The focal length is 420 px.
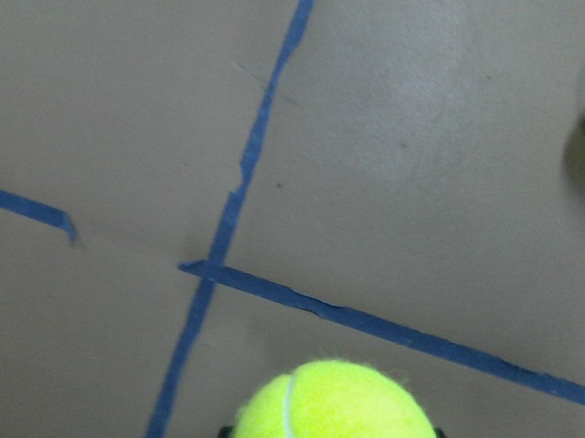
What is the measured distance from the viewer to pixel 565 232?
233 millimetres

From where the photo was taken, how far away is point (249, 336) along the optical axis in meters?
0.23

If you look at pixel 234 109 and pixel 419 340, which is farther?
pixel 234 109

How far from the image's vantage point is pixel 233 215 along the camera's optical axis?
0.791 ft

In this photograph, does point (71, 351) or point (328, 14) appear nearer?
point (71, 351)

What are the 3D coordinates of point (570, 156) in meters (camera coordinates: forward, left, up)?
(0.239, -0.157, 0.035)

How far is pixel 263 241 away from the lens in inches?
9.38

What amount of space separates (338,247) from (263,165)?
6.4 centimetres

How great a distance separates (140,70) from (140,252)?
0.362 feet

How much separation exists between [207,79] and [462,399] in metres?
0.23

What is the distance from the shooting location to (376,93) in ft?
0.82

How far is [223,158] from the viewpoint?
0.808 ft

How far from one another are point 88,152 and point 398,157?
182 millimetres

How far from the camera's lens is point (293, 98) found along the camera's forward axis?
25.0 centimetres

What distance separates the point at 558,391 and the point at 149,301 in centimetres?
22.4

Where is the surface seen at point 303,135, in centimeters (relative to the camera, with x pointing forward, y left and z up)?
(24.7, -0.5, 4.8)

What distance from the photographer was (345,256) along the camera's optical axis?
235 millimetres

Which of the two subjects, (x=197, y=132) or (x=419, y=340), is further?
(x=197, y=132)

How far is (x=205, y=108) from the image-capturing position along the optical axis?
251 mm

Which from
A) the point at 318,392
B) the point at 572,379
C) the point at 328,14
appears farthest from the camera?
the point at 328,14

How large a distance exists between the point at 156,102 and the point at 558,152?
0.23 m

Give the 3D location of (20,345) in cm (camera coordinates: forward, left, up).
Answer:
(23.5, 15.2, -7.1)

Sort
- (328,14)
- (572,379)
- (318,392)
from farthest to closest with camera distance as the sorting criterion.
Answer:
(328,14)
(572,379)
(318,392)
